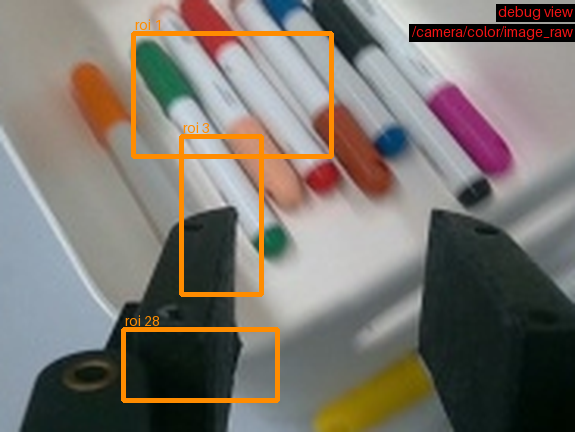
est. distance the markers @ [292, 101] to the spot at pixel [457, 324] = 24.0 cm
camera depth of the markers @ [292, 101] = 32.0 cm
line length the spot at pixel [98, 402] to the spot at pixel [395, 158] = 25.0 cm
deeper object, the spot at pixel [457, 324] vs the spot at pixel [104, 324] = the spot at pixel [104, 324]
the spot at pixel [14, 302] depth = 30.8 cm
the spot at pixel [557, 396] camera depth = 7.4 cm
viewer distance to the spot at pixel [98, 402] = 6.5 cm
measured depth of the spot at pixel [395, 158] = 30.3 cm
